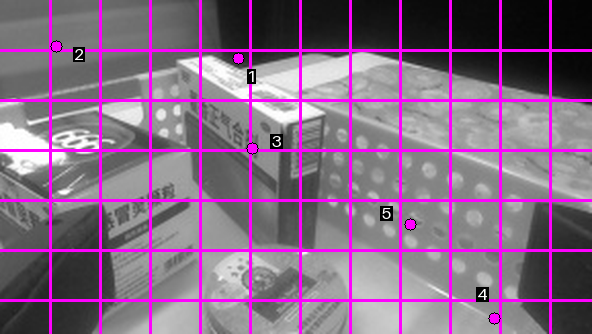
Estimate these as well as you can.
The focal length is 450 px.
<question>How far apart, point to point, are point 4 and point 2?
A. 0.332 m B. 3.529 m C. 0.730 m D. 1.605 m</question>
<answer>D</answer>
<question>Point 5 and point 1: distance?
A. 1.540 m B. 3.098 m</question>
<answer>A</answer>
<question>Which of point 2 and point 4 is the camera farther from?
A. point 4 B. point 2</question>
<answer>B</answer>
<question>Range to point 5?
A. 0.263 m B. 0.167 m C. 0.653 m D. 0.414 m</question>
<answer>A</answer>
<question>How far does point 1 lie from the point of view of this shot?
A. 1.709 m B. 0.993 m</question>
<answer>A</answer>
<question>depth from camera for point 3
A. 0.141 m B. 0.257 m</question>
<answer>B</answer>
